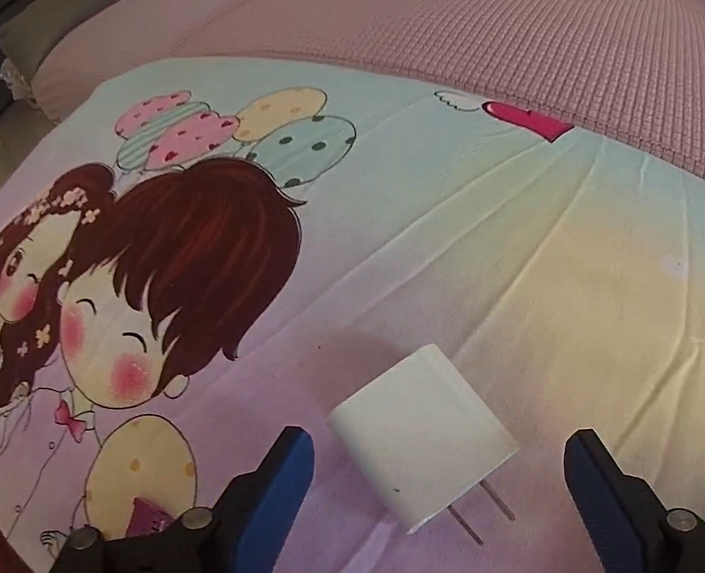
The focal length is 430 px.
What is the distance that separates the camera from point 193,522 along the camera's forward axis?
0.253 feet

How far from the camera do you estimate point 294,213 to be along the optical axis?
0.640ft

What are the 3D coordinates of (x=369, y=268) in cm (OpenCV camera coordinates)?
(0.7, -0.7, 17.1)

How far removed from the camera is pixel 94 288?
20.1 centimetres

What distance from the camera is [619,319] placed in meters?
0.137

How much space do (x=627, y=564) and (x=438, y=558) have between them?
0.068 metres

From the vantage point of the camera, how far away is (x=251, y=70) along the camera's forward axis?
0.307 m

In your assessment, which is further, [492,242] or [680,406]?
[492,242]

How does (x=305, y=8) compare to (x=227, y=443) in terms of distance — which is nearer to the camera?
(x=227, y=443)

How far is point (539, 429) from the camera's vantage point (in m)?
0.125

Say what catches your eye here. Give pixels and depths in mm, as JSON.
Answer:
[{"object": "pink textured bed cover", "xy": [566, 35], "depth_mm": 278}, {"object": "white plug-in charger", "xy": [420, 425], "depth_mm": 114}]

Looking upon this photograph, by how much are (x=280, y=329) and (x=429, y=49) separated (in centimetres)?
25.1

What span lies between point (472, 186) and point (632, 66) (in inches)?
8.20

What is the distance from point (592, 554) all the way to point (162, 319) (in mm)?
191

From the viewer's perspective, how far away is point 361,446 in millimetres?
115

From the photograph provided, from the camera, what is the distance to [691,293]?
135 mm

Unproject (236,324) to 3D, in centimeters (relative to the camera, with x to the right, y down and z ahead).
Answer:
(-4.8, 1.5, 16.9)
